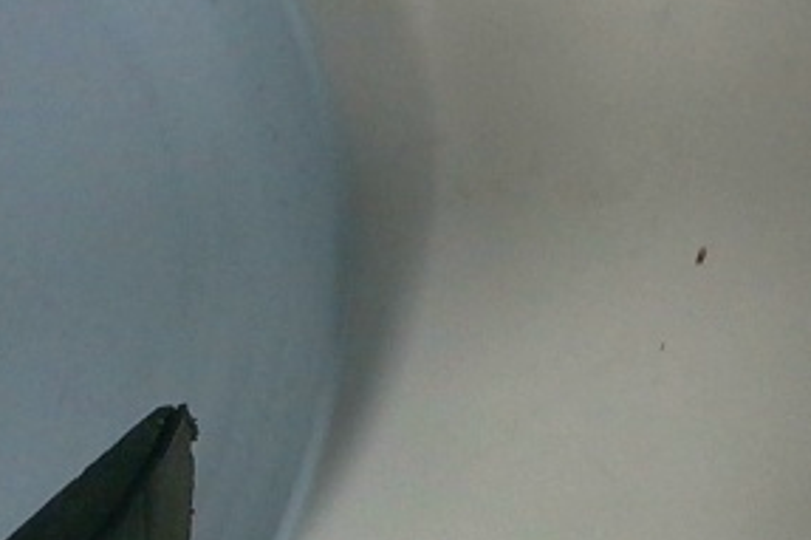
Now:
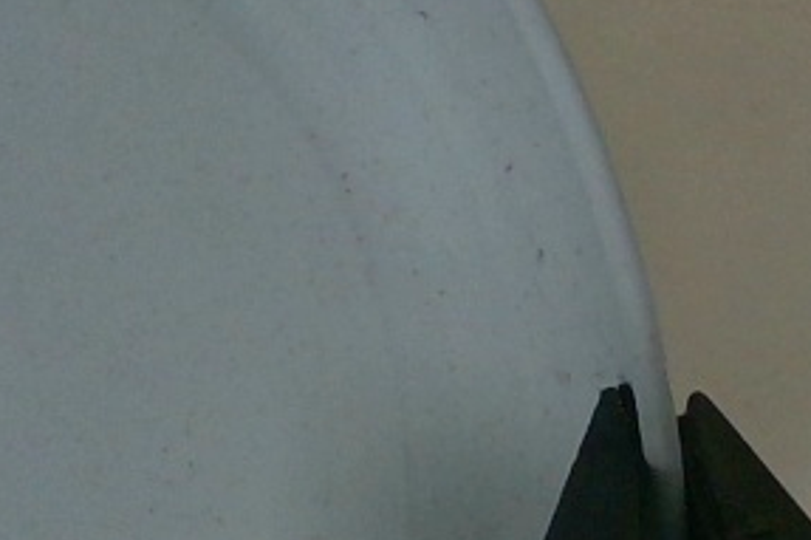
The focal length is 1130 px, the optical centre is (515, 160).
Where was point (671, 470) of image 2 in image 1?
on the gripper
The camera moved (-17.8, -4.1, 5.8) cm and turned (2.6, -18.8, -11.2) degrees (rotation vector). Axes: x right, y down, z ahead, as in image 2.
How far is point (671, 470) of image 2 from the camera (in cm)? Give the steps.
Match in image 1: it moves with the camera, so can't triangulate
Depth ~ 8.9 cm
